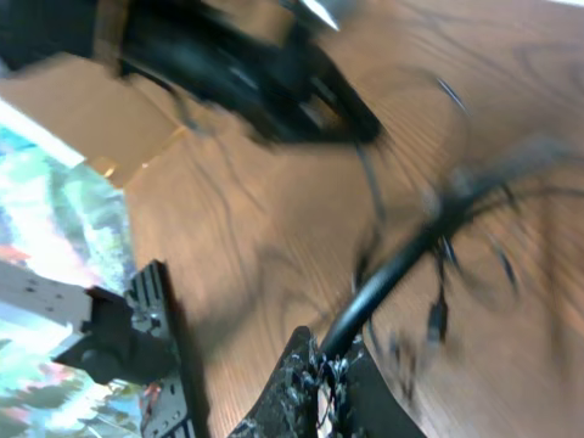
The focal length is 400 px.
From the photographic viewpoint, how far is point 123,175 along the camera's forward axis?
0.96m

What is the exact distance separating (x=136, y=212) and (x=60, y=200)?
0.777 ft

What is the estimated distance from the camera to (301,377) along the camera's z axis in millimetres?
72

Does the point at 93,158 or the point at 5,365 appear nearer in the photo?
the point at 93,158

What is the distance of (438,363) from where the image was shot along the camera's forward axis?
0.38 meters

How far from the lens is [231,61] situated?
24.9 cm

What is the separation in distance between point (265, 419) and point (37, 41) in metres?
0.26

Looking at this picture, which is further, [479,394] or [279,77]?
[479,394]

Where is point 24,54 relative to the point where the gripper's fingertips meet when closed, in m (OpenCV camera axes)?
(-0.158, -0.129, 0.138)

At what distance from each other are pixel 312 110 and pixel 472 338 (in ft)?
0.89

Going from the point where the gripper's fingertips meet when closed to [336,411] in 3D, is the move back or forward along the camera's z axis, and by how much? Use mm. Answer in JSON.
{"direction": "back", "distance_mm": 34}

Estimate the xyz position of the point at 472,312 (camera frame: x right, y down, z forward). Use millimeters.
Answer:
(182, 94, 387)

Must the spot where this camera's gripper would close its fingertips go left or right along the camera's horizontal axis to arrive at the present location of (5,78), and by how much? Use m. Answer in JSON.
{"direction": "left", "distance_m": 0.175}

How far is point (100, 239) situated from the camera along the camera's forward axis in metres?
1.05

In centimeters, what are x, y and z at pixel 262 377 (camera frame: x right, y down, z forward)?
(-3.5, 19.2, 48.1)

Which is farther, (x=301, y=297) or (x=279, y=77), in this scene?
(x=301, y=297)

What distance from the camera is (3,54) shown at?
9.03 inches

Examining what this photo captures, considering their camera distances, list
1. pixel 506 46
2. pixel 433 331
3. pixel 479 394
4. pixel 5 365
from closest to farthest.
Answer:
1. pixel 479 394
2. pixel 433 331
3. pixel 506 46
4. pixel 5 365

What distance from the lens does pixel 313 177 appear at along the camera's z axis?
0.62 meters

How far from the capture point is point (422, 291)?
1.399ft

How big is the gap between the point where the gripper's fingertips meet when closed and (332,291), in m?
0.40

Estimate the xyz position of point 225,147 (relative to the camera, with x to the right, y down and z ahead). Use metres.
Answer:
(-0.133, -0.145, 0.811)

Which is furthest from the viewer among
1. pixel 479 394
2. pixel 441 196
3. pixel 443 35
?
pixel 443 35

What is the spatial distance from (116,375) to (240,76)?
1.295ft

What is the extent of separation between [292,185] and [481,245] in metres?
0.31

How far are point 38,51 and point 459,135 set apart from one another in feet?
1.51

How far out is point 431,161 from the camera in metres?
0.51
